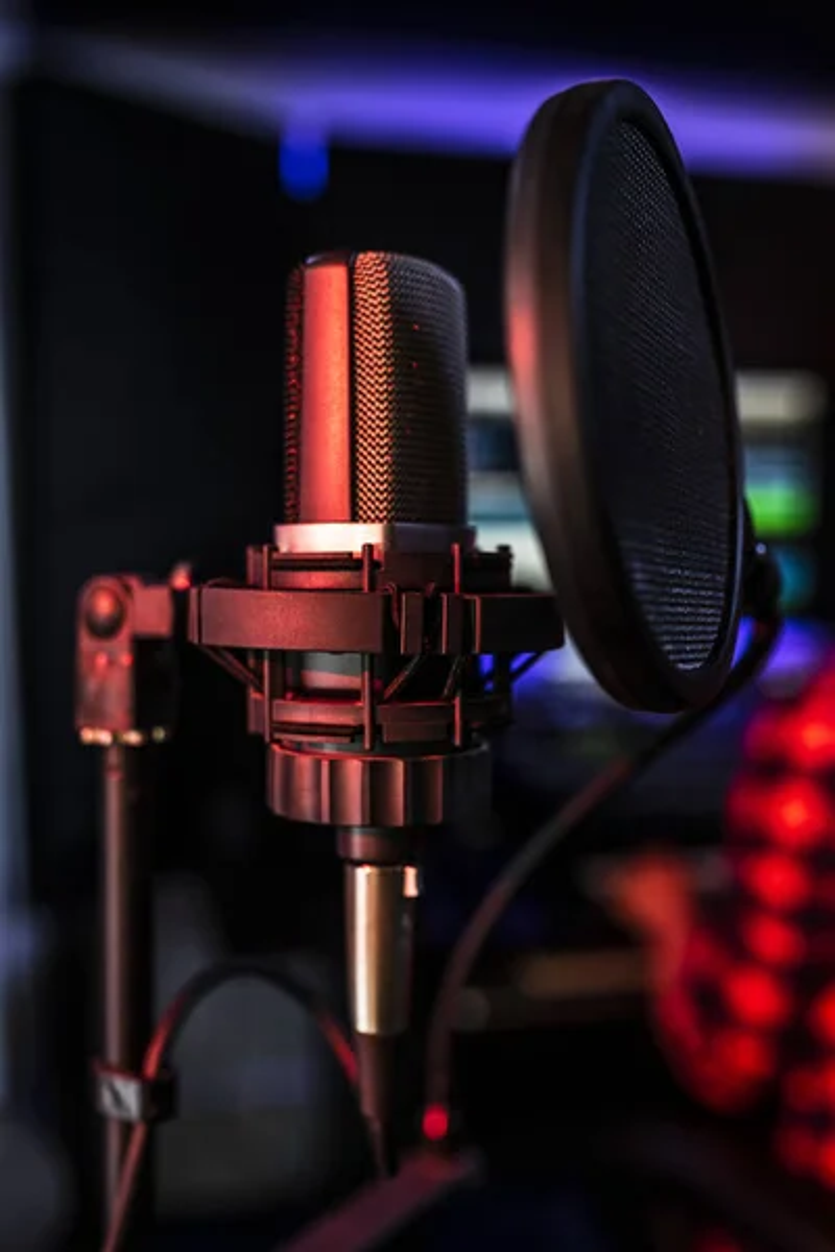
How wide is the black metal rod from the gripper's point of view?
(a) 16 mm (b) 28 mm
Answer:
(a) 16 mm
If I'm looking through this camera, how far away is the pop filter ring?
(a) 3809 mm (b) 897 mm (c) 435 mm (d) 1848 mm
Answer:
(c) 435 mm
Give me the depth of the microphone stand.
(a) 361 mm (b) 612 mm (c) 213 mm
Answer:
(b) 612 mm
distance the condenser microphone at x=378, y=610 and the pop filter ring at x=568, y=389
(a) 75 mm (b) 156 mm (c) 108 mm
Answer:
(c) 108 mm
